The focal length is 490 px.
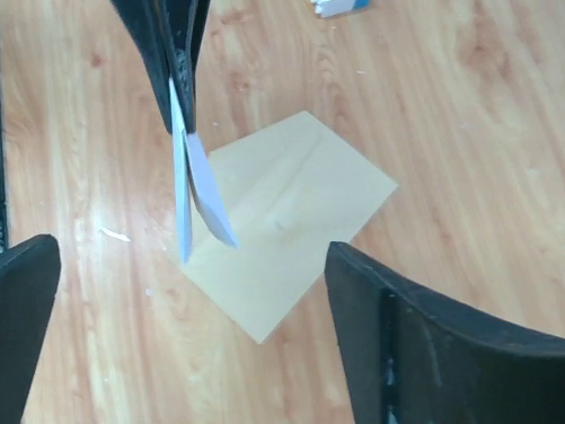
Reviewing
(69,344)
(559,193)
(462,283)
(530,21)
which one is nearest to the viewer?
(69,344)

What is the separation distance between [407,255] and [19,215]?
15.93 inches

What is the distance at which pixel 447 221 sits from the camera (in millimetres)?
525

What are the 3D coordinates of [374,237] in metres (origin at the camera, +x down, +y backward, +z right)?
(0.025, -0.513, 0.091)

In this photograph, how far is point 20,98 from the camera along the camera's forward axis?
1.680 ft

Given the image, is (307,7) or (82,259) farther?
(307,7)

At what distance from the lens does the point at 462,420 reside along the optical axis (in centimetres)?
7.4

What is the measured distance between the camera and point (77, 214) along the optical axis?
19.14 inches

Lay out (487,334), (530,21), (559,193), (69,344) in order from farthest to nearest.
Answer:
(530,21) > (559,193) > (69,344) > (487,334)

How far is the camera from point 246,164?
0.518m

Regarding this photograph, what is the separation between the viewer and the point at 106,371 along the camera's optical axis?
1.481ft

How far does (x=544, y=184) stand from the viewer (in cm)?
54.6

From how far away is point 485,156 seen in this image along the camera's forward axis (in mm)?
548

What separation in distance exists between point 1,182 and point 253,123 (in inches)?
11.16

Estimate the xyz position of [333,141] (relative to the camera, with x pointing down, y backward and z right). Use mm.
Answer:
(-76, -534, 52)

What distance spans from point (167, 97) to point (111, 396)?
35.9 cm

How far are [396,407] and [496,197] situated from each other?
48.4 centimetres

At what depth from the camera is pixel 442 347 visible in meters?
0.079

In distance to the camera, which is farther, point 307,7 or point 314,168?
point 307,7

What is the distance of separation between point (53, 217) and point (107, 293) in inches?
4.01

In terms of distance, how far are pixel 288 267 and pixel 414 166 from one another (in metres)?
0.175

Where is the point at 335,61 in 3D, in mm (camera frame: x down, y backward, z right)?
(-172, -561, 59)

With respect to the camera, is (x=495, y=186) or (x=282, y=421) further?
(x=495, y=186)
